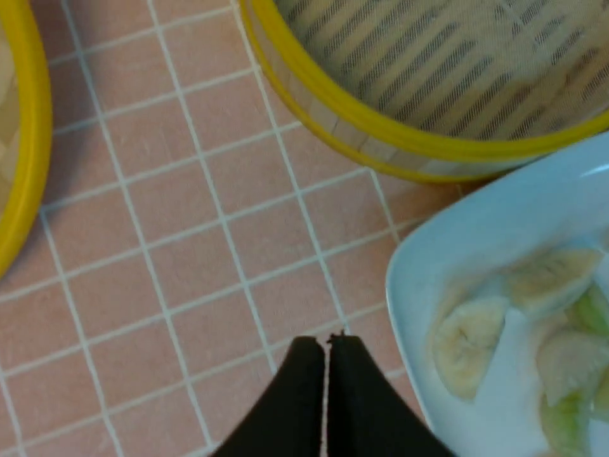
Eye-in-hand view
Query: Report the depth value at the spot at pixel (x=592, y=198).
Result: I'd say 35.0 centimeters.
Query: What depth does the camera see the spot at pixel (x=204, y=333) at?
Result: Roughly 33.1 centimeters from the viewpoint.
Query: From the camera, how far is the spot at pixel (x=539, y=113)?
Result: It's about 32.3 centimeters away.
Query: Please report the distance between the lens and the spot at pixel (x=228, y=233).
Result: Depth: 33.9 centimeters.
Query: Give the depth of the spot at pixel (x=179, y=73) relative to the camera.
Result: Maybe 34.8 centimeters.
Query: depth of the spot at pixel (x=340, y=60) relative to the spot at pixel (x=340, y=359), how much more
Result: Roughly 22.2 centimeters farther from the camera.
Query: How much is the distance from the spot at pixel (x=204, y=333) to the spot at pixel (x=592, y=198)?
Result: Estimated: 24.8 centimeters.
